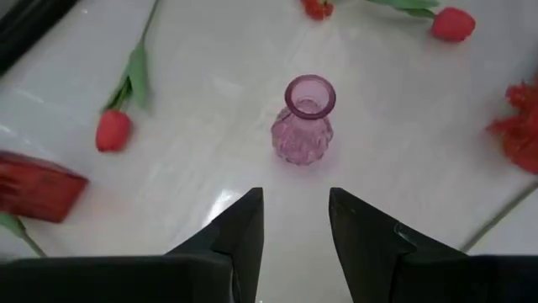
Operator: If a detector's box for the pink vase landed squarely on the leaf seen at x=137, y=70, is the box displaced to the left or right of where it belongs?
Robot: Left
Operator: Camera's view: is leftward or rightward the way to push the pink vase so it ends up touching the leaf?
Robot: Leftward
